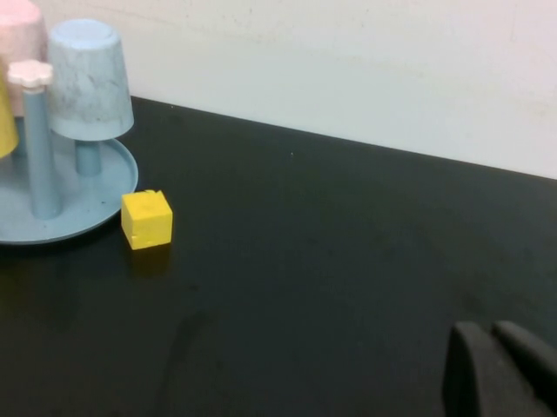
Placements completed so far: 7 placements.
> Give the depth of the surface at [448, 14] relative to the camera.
~22.0 inches
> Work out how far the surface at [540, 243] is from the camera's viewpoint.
~22.6 inches
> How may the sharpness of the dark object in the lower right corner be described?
Blurry and out of focus
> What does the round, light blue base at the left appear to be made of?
It appears to be made of plastic.
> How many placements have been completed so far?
7 placements
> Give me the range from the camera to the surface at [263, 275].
~18.2 inches
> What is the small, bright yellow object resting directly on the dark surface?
A small yellow cube
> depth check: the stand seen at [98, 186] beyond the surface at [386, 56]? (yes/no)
no
